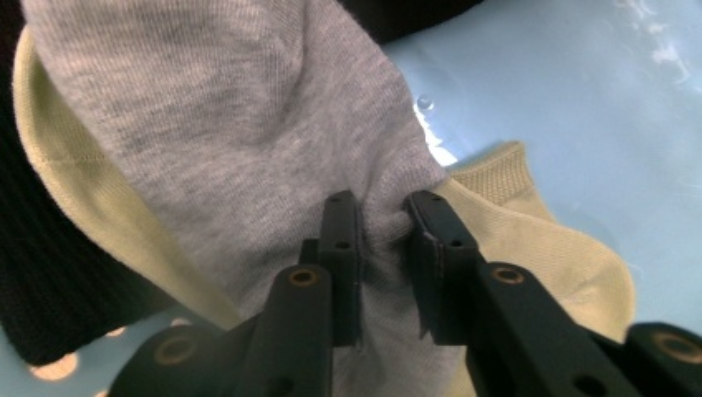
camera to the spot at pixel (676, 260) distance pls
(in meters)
Roughly 0.126 m
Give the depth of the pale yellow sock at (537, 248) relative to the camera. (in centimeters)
Roughly 11.6 cm
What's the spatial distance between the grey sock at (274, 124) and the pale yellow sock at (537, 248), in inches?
Roughly 3.6 in
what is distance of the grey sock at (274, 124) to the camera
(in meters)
Roughly 0.088 m
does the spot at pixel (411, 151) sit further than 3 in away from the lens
Yes
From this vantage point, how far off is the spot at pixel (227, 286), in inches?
Roughly 3.4 in
